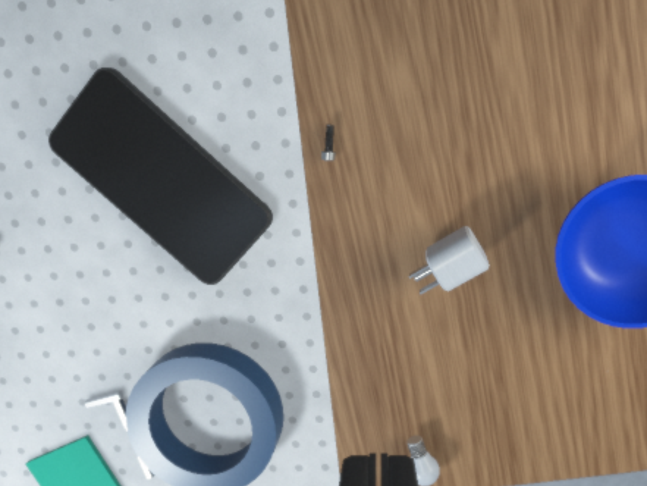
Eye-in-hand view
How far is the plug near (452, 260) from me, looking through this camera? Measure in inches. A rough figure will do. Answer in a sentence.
The camera is 14 inches from the plug near (452, 260).
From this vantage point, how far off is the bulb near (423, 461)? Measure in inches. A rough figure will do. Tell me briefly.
17 inches, roughly.
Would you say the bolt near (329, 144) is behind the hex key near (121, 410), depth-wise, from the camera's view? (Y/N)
N
